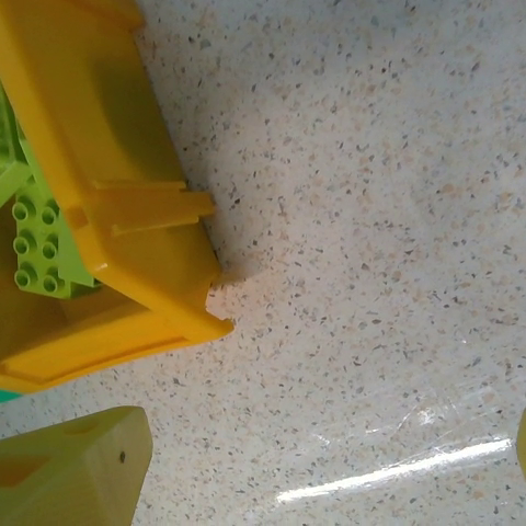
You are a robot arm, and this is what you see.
fingertip-to-orange container at (106,144) displacement: 7.8 cm left, then 4.5 cm up, then 8.3 cm forward.
